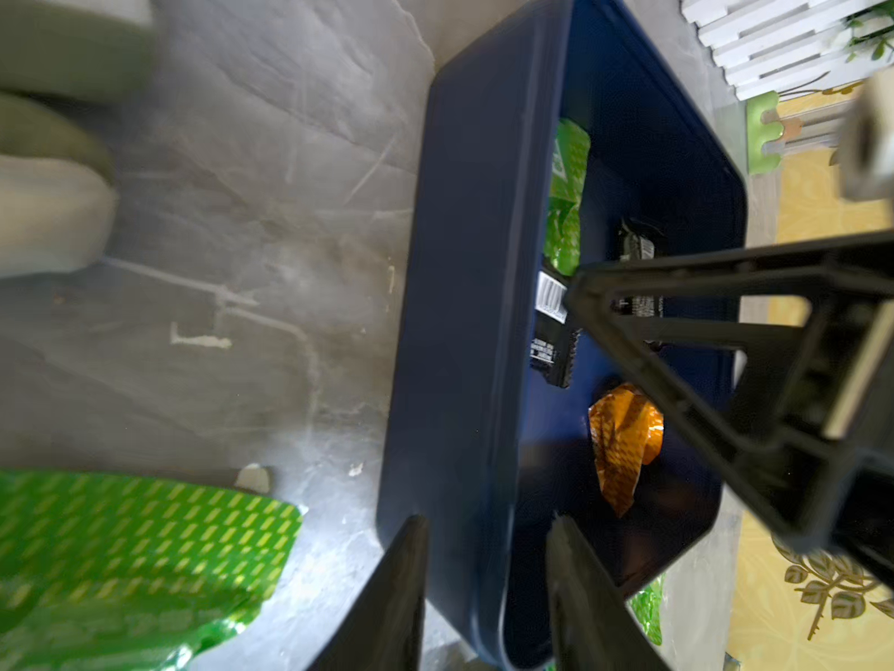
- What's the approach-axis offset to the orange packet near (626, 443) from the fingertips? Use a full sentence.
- The gripper's remaining advance to be level with the orange packet near (626, 443) is 9.6 cm.
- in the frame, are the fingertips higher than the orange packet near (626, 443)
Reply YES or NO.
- NO.
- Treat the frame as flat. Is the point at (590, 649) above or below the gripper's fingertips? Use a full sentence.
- In the frame, the point at (590, 649) is below the gripper's fingertips.
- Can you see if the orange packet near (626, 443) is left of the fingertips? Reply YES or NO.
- NO.
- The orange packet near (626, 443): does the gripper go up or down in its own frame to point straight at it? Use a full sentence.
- For pointing at the orange packet near (626, 443), the required vertical shift in the gripper's frame is down.
